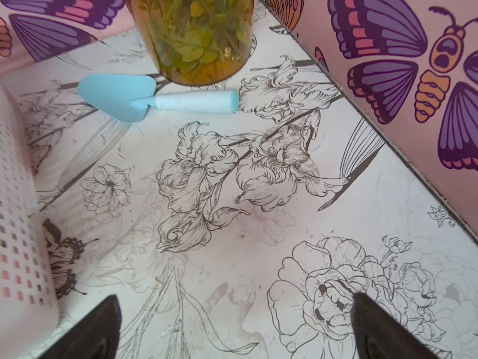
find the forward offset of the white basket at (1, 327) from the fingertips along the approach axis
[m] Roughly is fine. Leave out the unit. 0.01
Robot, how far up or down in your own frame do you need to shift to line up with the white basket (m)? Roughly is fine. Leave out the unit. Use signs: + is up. -0.03
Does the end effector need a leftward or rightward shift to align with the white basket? left
